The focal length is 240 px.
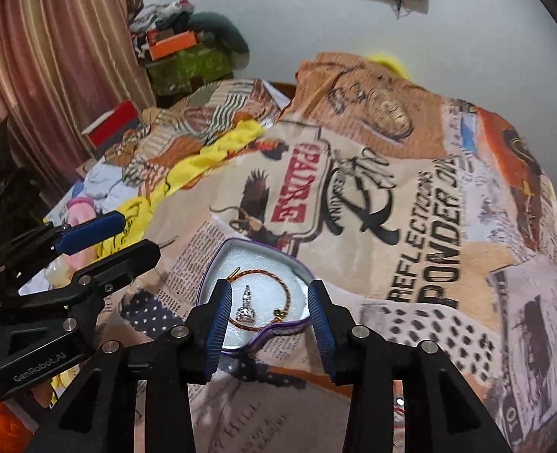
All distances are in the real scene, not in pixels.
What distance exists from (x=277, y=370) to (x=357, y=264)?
0.13 metres

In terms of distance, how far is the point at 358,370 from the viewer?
0.07 m

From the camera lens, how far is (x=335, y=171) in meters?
0.29

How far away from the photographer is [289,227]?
25.9cm

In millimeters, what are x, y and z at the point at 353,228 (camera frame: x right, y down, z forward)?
(80, 2, 245)

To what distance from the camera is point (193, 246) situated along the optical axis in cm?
23.9

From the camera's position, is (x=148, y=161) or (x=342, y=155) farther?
(x=148, y=161)

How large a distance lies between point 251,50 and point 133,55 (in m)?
0.84

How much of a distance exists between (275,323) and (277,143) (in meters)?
0.25

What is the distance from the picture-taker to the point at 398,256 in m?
0.22

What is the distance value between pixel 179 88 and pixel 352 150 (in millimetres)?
1352

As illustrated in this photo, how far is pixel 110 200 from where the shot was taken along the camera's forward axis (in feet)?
1.80

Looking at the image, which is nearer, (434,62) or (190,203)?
(190,203)

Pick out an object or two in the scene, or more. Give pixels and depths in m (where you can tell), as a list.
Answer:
- heart-shaped purple tin [213, 271]: 0.199 m
- small silver pendant [246, 307]: 0.185 m
- red-and-gold braided bracelet [263, 273]

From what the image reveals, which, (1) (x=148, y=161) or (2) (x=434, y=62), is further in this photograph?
(2) (x=434, y=62)

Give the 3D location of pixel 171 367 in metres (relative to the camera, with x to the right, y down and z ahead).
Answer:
(-0.033, 0.044, 0.058)

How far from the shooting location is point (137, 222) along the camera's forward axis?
41.3 centimetres

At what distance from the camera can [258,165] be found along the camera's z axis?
29.6 cm
